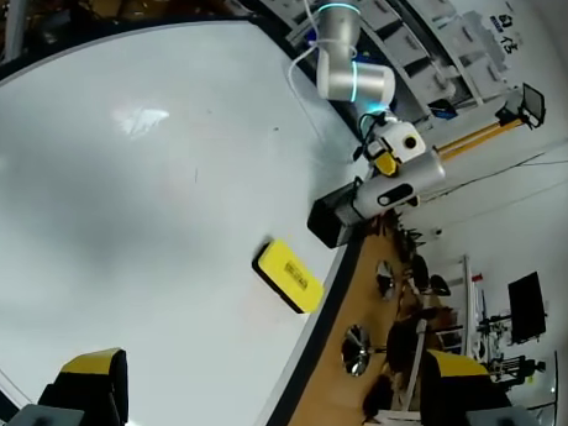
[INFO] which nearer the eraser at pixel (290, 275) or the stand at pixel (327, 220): The eraser
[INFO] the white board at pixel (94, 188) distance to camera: 9 inches
